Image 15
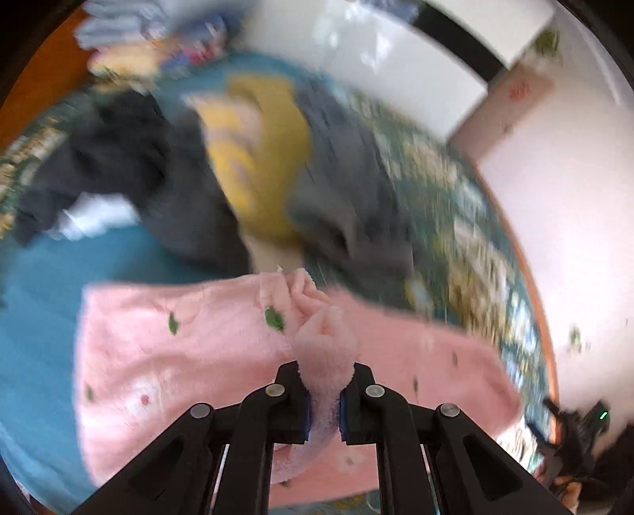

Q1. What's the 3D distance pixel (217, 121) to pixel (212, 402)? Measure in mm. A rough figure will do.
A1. 297

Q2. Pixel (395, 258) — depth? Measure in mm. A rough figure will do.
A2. 315

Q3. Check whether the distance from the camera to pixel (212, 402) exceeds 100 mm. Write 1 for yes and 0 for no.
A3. 1

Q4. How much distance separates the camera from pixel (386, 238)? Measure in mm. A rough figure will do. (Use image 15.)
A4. 312

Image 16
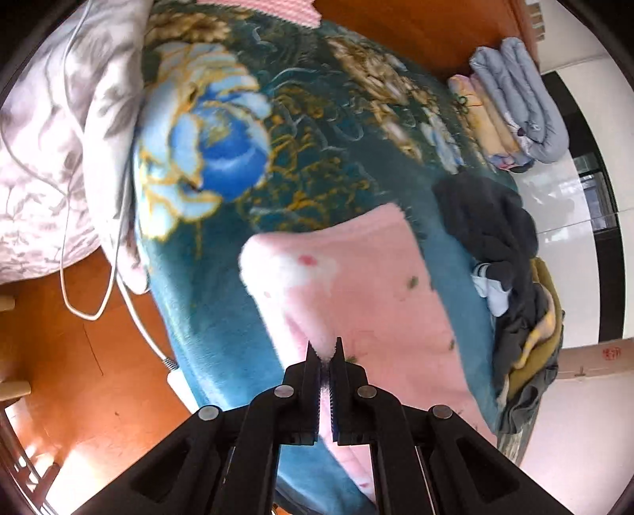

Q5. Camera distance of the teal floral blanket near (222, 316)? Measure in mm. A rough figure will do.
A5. 149

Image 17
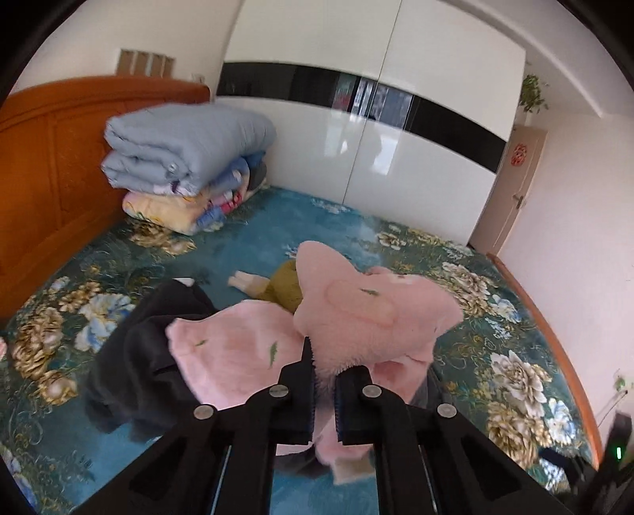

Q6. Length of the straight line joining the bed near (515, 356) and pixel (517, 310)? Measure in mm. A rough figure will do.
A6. 380

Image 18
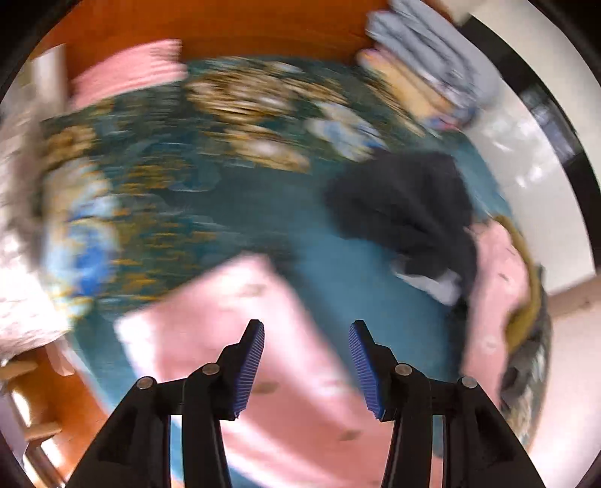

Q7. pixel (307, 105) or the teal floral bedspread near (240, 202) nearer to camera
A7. teal floral bedspread near (240, 202)

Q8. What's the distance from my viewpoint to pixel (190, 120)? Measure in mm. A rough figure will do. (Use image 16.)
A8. 145

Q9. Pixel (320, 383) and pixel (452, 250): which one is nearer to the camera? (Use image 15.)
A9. pixel (320, 383)

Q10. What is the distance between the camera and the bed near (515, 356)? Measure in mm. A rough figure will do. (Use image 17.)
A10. 569

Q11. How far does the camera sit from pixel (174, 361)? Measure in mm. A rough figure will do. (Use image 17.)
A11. 281

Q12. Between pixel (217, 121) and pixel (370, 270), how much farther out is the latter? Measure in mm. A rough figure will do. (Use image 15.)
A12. 99

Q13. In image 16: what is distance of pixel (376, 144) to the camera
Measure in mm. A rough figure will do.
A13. 288

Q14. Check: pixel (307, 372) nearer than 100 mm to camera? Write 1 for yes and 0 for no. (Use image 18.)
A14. 0

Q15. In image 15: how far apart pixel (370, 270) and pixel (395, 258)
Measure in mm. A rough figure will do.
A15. 39

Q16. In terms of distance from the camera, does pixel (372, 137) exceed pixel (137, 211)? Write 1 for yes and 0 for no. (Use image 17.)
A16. 1

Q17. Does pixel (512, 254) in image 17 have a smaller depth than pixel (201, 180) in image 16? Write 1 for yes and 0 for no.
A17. 0

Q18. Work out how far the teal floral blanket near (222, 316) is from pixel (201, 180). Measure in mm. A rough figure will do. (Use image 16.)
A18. 97

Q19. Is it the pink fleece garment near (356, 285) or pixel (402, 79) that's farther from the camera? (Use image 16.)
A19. pixel (402, 79)

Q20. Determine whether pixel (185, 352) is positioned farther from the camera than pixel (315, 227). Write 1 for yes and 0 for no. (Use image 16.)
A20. 0

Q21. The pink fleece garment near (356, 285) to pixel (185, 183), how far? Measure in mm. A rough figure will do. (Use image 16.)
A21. 143

